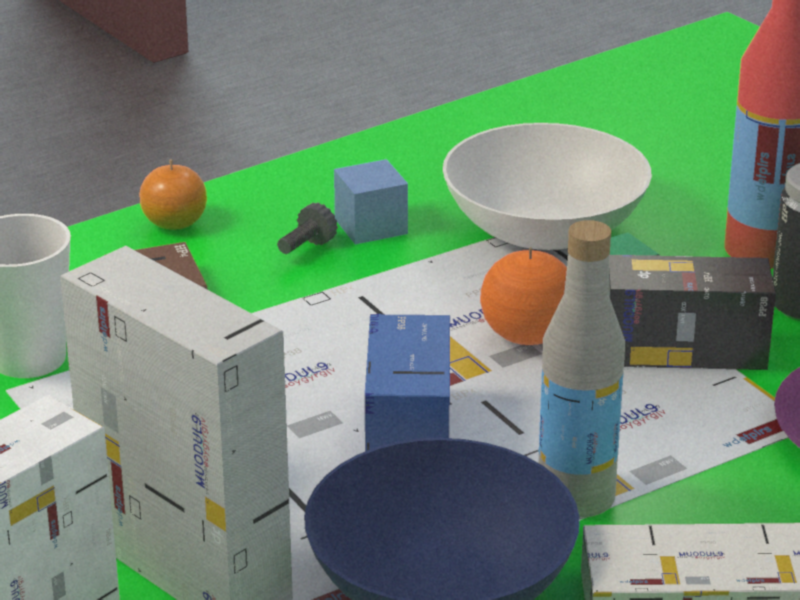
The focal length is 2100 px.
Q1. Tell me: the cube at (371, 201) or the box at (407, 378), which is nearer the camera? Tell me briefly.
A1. The box.

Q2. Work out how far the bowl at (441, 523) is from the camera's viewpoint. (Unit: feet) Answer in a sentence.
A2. The camera is 5 feet from the bowl at (441, 523).

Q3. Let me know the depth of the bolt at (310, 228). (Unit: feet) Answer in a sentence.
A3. It's 6 feet away.

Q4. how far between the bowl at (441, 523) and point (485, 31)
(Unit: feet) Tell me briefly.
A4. roughly 8 feet

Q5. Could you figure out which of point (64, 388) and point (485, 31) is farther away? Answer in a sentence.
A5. Point (485, 31) is more distant.

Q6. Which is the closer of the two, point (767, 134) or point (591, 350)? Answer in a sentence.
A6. Point (591, 350) is the nearer one.

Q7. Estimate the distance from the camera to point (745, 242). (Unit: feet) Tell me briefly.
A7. 6 feet.

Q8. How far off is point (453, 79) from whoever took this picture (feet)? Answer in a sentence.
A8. The depth is 13 feet.

